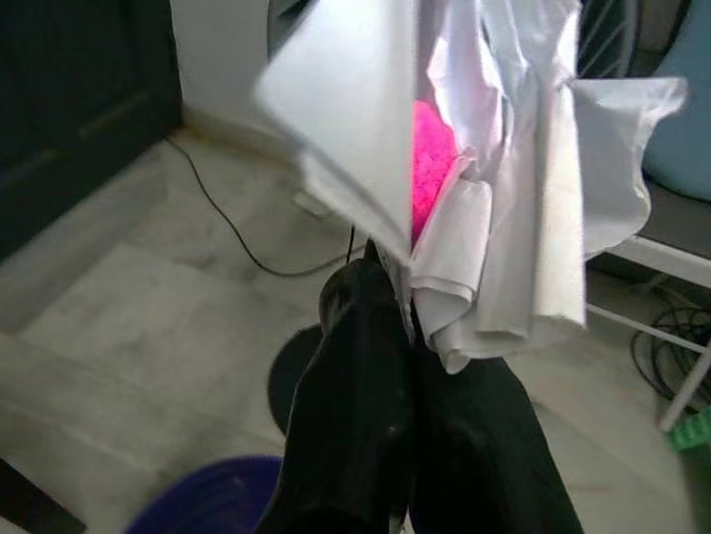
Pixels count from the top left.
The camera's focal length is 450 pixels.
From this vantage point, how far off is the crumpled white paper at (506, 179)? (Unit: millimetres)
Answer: 69 mm
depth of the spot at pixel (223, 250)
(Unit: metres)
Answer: 1.033 m
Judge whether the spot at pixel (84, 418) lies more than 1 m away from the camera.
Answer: nope
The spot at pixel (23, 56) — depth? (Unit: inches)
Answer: 32.9 in
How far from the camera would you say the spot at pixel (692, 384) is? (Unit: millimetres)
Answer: 862 mm
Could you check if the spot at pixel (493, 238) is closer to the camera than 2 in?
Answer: nope
